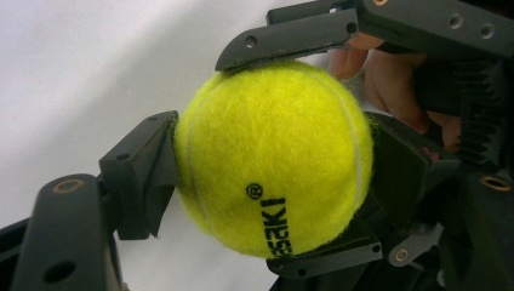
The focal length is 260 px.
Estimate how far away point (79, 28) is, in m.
0.113
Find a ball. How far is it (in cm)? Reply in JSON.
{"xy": [267, 140], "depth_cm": 6.1}
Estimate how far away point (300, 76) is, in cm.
7.0
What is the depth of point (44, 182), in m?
0.115
